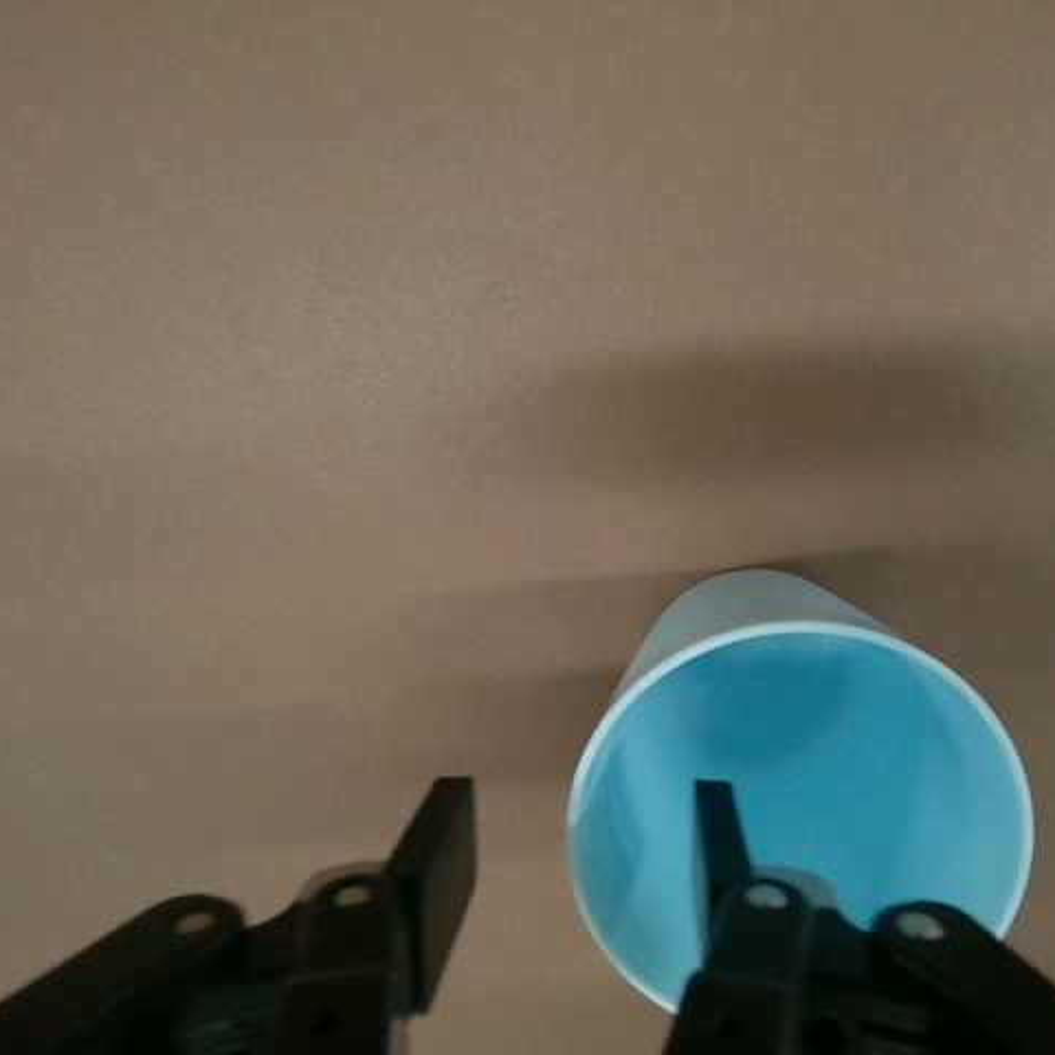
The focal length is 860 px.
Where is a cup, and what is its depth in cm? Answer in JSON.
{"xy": [878, 779], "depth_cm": 19.3}
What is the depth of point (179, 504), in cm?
21.7
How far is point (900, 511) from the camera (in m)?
0.21
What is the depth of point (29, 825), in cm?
23.5
